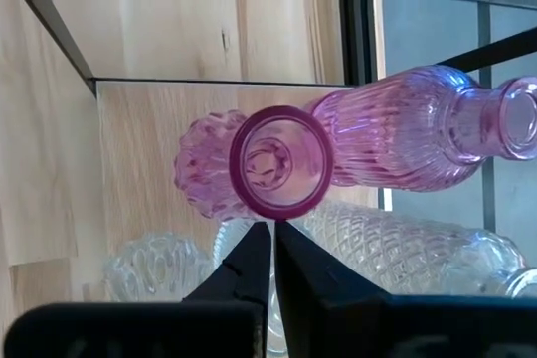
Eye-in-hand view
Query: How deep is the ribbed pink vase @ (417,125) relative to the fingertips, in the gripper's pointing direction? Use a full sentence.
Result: In the pointing direction, the distance still to close between the jaws and the ribbed pink vase @ (417,125) is 4.3cm.
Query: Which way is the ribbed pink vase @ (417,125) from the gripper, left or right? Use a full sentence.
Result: Relative to the end effector, the ribbed pink vase @ (417,125) falls on the right.
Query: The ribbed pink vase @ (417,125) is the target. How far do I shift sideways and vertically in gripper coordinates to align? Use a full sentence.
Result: Aligning the claw with the ribbed pink vase @ (417,125) in the gripper's own frame takes 6.6cm to the right and 2.8cm up.
